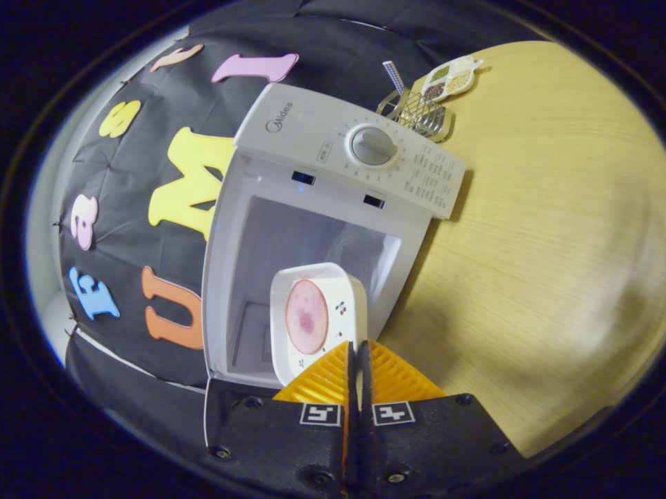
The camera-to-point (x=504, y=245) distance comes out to 0.168 m.
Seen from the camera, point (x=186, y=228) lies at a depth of 0.596 m.
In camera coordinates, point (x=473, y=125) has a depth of 0.226 m.
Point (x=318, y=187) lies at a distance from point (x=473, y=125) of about 0.255 m.
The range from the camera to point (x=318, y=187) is 0.223 m.
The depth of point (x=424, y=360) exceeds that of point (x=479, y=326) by 0.051 m.
